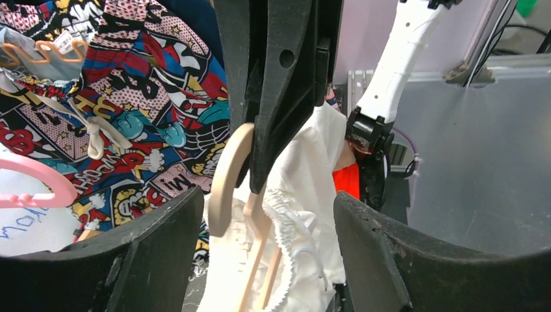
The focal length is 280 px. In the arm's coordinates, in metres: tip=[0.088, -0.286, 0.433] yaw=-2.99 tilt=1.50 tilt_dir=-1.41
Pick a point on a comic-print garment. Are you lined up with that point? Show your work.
Comic-print garment: at (150, 82)
Going straight down, the gripper lands at: (284, 240)
Gap right in the image ≈ -0.188 m
Gap up in the image ≈ 0.249 m
Image right, in the arm's axes = (cos(yaw), sin(yaw)) = (cos(-2.99), sin(-2.99)) = (-0.989, -0.151)
Image up, in the arm's axes = (-sin(yaw), cos(yaw)) = (0.151, -0.989)
Move = gap right × image right + gap up × image up = -0.188 × (-0.989, -0.151) + 0.249 × (0.151, -0.989) = (0.224, -0.218) m
Target = tip + move = (0.088, -0.286) + (0.224, -0.218) = (0.312, -0.504) m
Distance to move = √(0.224² + (-0.218)²) = 0.313 m
Lined up (within 0.02 m)? 0.313 ≥ 0.02, so no
